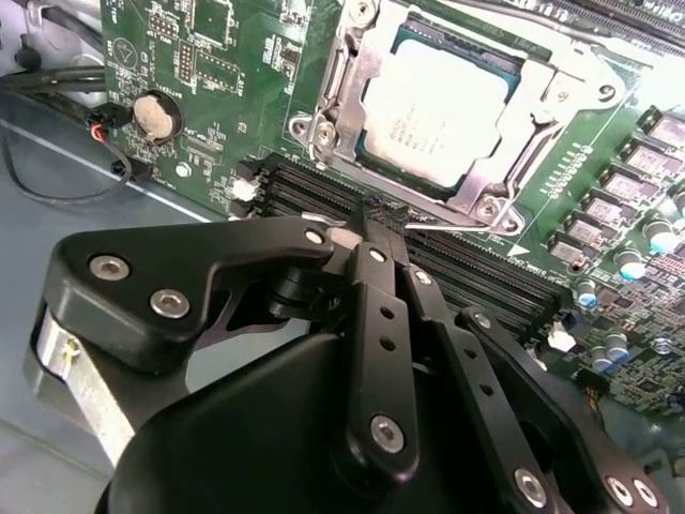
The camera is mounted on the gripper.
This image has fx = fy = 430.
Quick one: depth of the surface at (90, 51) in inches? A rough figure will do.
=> Looks like 8 inches.
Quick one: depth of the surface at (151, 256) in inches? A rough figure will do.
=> Looks like 3 inches.
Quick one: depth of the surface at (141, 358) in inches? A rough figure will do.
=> Looks like 3 inches.
